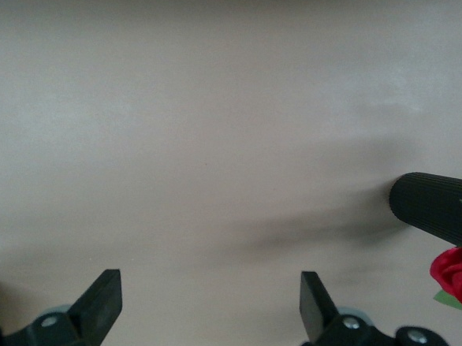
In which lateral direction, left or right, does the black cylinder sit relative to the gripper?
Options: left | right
right
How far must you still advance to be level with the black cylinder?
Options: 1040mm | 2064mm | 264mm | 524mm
264mm
